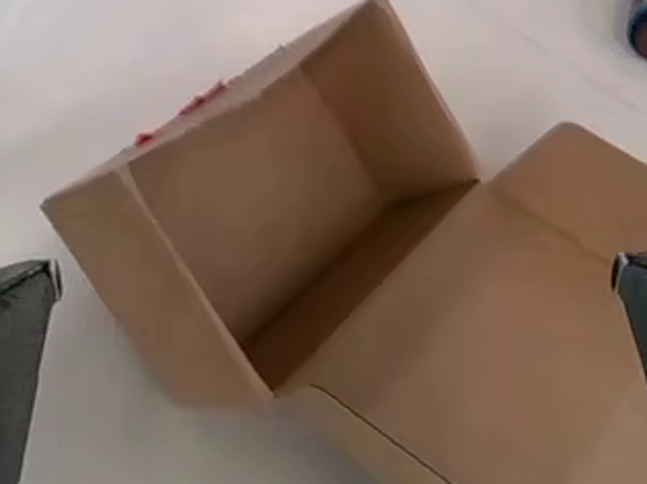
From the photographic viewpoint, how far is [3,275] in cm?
9.7

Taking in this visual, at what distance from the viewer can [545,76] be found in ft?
1.533

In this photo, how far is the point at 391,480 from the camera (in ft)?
0.716

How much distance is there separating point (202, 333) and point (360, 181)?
14.6cm

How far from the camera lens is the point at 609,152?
331 mm

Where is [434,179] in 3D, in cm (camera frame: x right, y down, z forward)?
(4.5, -2.6, 33.3)

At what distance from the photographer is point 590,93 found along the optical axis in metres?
0.457

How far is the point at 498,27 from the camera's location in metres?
0.503

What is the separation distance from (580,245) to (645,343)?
20.2cm

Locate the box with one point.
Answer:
[337,243]

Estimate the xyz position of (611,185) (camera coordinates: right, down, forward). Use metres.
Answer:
(0.112, -0.022, 0.319)

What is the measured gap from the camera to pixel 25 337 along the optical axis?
0.093 m

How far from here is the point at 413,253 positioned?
282mm
